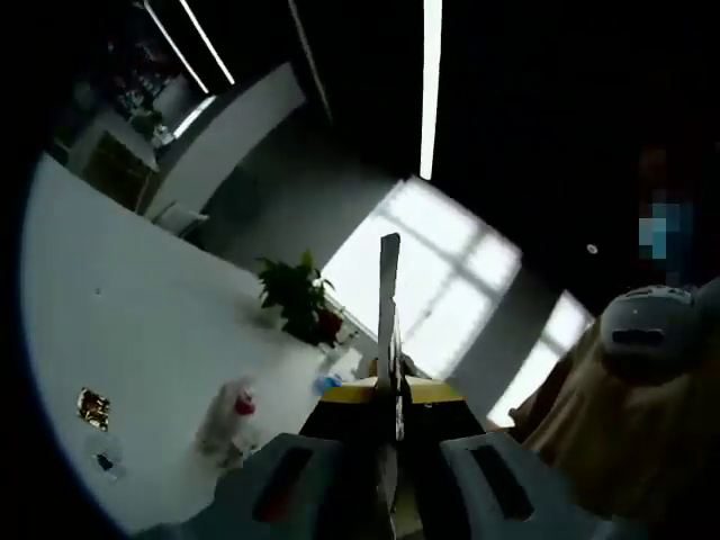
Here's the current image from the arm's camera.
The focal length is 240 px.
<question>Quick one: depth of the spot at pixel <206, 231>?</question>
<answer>100.3 inches.</answer>
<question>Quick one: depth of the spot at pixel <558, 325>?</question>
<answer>86.0 inches.</answer>
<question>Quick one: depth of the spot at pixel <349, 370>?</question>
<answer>51.4 inches.</answer>
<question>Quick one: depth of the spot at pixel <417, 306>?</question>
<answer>92.5 inches.</answer>
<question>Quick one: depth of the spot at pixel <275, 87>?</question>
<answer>70.9 inches.</answer>
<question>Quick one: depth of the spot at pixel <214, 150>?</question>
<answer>70.3 inches.</answer>
